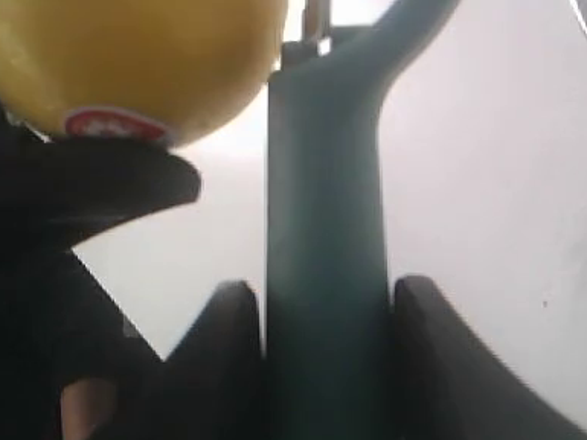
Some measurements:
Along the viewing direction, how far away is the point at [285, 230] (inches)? About 4.2 inches
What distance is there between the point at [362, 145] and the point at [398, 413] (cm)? About 3.7 centimeters
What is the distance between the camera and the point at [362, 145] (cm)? About 10.8 centimeters
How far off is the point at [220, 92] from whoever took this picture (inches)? About 4.8 inches
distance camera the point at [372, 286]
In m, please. About 0.105 meters
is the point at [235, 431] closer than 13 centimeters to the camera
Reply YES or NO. YES
